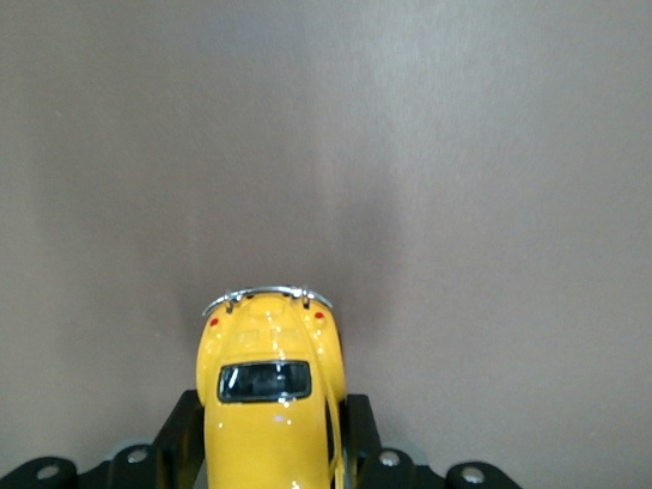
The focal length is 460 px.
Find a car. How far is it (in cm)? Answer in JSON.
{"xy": [270, 359], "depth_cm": 14.0}
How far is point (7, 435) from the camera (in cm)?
18.9
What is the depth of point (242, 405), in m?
0.135
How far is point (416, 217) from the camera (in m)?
0.173
